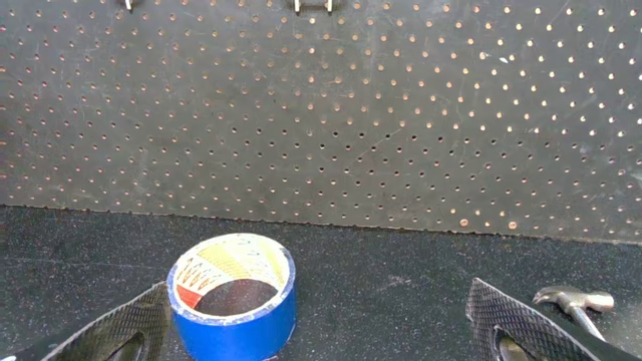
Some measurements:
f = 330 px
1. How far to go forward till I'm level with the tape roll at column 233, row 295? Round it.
5 in
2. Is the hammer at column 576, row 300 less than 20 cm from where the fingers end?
No
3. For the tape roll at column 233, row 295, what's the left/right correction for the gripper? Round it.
Left 3 in
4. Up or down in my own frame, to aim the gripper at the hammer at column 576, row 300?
Down
